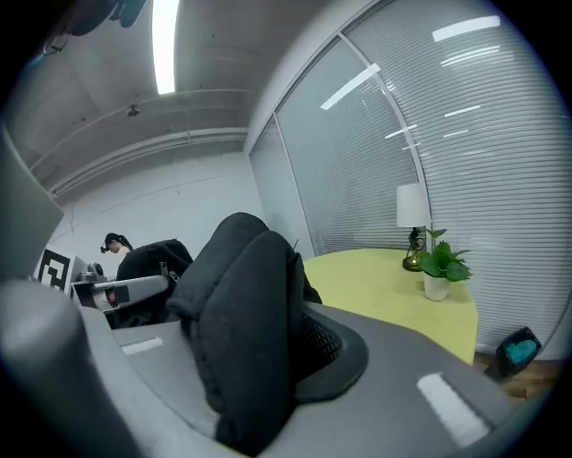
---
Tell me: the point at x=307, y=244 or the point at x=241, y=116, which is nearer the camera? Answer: The point at x=307, y=244
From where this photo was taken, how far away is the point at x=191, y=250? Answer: 202 centimetres
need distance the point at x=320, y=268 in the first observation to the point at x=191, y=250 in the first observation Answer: 217 centimetres
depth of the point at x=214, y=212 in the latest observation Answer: 222 centimetres
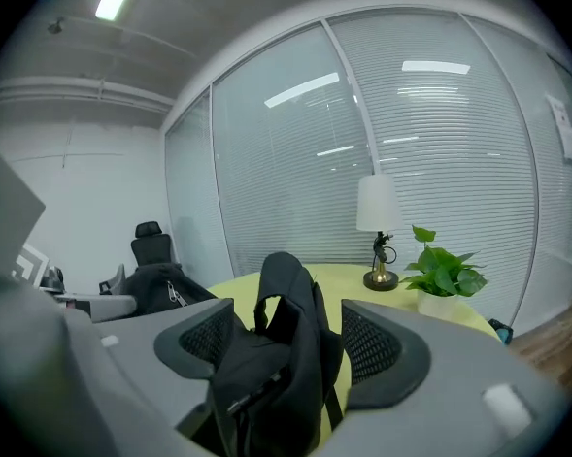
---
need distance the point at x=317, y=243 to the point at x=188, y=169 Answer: 143 centimetres
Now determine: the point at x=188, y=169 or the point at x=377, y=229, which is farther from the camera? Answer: The point at x=188, y=169
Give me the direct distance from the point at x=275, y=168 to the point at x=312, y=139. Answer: 28 centimetres
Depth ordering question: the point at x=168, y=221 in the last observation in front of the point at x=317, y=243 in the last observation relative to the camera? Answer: Nope
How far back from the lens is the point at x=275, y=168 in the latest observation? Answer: 85 centimetres
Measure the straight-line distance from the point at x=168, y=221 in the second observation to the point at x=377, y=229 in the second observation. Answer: 222 centimetres
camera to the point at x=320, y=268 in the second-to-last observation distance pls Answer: 85 centimetres
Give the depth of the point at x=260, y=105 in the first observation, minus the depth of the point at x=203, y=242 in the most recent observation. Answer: 20 centimetres
